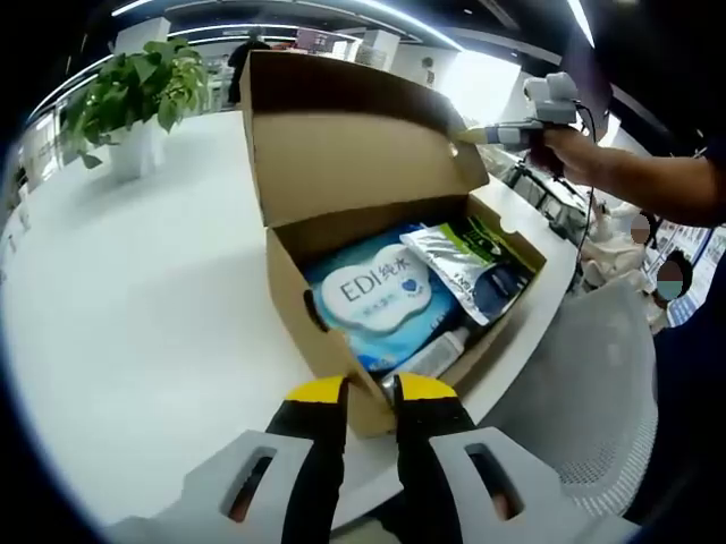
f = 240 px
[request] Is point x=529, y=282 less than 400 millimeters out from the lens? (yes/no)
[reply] yes
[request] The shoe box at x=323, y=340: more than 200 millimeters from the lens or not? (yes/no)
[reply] no
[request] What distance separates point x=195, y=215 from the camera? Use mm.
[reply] 271 millimeters
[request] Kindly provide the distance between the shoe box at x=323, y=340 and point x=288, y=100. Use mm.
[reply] 212 millimeters
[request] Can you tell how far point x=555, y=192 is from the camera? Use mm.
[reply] 734 millimeters
